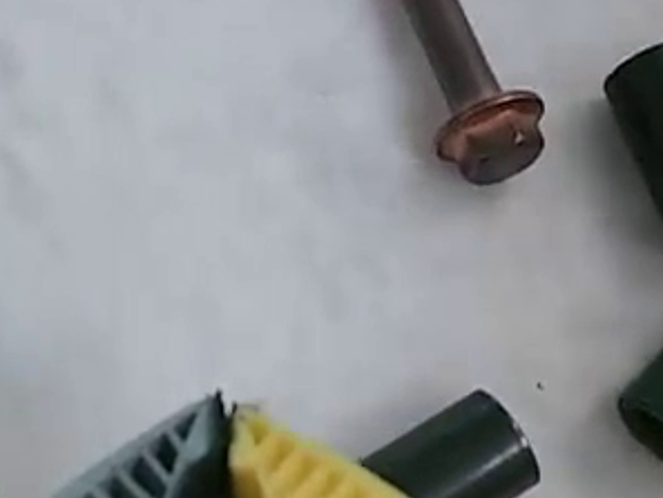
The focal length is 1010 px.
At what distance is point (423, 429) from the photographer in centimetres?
16.4

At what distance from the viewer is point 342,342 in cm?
17.6

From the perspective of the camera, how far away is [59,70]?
0.195 metres

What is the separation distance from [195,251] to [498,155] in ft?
0.187

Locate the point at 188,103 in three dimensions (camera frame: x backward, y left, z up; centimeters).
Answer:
(-19.2, 2.7, 2.8)

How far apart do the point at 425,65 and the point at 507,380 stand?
0.202 feet

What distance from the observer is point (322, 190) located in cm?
18.5

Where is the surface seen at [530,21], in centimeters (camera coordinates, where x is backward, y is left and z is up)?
(-19.4, -3.8, 4.3)

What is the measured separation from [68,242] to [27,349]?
2.1cm

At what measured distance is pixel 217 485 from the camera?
0.122 m

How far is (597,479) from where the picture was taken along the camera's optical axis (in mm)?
167

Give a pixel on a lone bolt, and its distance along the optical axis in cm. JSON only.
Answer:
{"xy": [445, 18], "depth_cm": 18.6}

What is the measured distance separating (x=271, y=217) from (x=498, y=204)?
0.135 feet

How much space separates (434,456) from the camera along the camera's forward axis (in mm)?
160

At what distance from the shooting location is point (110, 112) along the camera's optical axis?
0.192m
